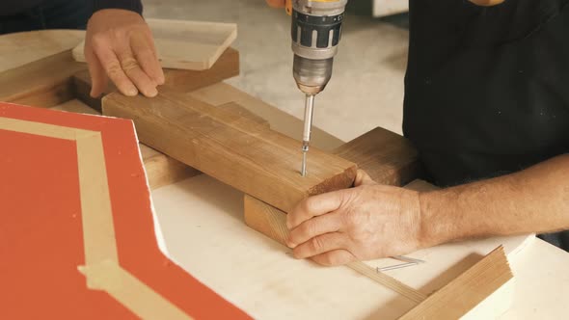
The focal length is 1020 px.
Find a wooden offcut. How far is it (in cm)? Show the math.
Location: (230, 147)
Endpoints: (103, 99), (348, 186)
Span in pixels = √((348 - 103)² + (186 - 99)²) = 260 px
Real span ≈ 31.2 cm
Depth = focal length × real span / span in pixels = 1020 × 31.2 / 260 = 122.4 cm
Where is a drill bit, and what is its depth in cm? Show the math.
Location: (307, 131)
Endpoints: (303, 175), (311, 94)
Span in pixels = √((311 - 303)² + (175 - 94)²) = 81 px
Real span ≈ 9.1 cm
Depth = focal length × real span / span in pixels = 1020 × 9.1 / 81 = 114.6 cm
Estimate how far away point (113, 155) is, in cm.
113.3
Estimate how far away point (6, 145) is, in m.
1.152
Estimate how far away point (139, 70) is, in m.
1.389
